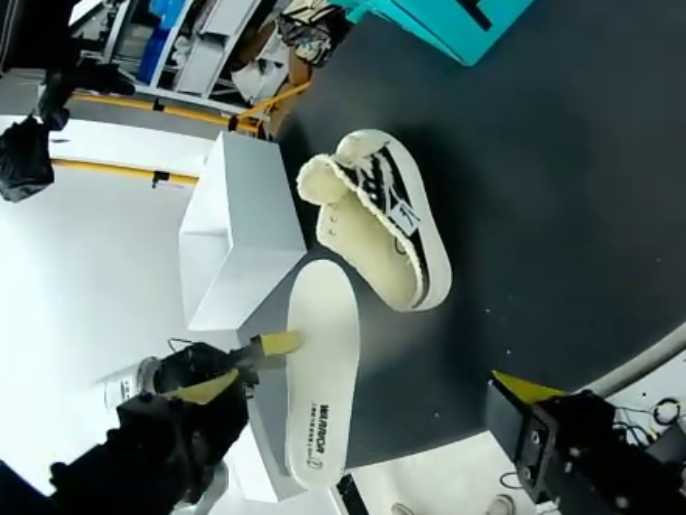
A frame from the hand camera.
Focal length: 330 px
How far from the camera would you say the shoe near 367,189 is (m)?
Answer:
The camera is 0.334 meters from the shoe near 367,189.
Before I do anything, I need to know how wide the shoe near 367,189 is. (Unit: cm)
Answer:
12.5 centimeters
